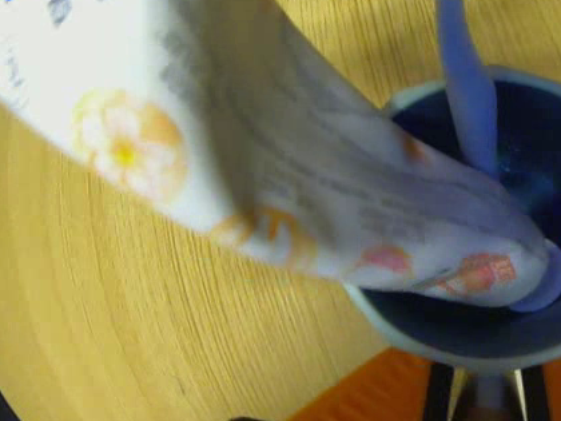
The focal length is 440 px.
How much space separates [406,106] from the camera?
10.0 centimetres

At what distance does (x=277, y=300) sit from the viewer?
0.734 feet

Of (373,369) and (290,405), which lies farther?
(290,405)

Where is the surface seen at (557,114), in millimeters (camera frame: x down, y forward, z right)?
(-28, 92, 72)

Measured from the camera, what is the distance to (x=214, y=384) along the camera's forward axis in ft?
0.802

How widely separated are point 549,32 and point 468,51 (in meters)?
0.138

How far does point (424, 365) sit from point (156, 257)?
0.654 feet

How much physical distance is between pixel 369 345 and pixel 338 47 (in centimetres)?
17.9

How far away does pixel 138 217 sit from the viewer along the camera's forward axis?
274 millimetres

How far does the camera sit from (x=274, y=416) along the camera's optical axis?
22.7 centimetres

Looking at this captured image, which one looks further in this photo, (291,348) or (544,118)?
(291,348)

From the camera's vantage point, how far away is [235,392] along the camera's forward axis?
0.777ft

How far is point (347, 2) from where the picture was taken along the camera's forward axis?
22.1 centimetres

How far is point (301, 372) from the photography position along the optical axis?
0.216 meters

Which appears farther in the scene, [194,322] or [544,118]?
[194,322]

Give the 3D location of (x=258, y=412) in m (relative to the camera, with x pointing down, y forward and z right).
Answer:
(0.132, 0.231, -0.028)

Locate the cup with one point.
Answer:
[502,334]

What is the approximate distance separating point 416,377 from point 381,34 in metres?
0.195
